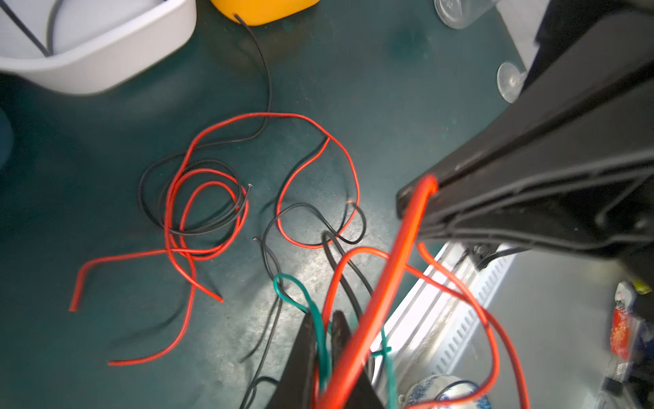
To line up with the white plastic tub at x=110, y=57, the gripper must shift left.
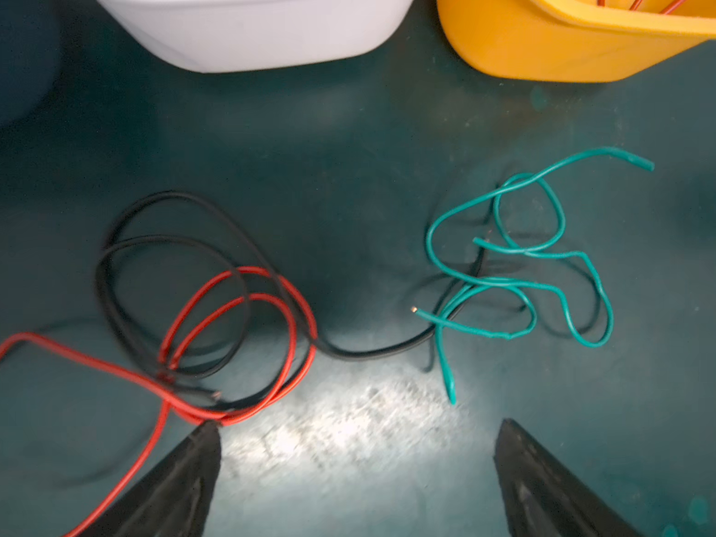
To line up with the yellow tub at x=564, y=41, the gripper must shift right.
